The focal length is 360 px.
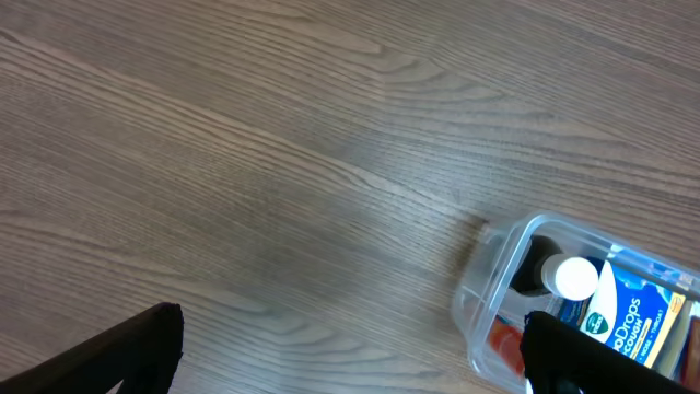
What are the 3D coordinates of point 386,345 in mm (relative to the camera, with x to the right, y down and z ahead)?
(35, 147, 353)

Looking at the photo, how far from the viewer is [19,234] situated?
350mm

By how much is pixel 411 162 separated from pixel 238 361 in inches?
10.32

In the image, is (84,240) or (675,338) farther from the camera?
(84,240)

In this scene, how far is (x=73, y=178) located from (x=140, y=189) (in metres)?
0.068

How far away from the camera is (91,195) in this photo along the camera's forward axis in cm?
35.0

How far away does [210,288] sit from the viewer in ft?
1.153

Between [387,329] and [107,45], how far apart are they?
39.8 centimetres

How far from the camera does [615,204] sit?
356 mm

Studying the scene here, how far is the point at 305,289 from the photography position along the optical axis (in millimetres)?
352

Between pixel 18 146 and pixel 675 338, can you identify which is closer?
pixel 675 338

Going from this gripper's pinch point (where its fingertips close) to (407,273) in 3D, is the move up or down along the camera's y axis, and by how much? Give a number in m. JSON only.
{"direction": "down", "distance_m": 0.041}

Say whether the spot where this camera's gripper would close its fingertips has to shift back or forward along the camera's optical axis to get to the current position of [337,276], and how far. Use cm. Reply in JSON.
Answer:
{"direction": "forward", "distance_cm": 25.7}

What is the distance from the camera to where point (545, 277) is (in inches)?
9.87

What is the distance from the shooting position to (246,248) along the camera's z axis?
35.2cm

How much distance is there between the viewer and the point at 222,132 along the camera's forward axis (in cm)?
35.2

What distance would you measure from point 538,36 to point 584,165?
13.8cm

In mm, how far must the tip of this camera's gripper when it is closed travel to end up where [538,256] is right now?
226

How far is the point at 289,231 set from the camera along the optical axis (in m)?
0.352

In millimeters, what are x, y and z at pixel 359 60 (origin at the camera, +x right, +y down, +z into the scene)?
(8, -136, 353)

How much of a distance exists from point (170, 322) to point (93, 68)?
37.2 centimetres

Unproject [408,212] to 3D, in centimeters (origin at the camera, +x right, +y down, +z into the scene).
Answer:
(5.7, 1.5, 35.3)

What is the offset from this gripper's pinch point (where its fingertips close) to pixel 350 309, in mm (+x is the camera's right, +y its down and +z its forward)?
(0, 77, 257)

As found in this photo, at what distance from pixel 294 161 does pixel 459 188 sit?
0.545 ft
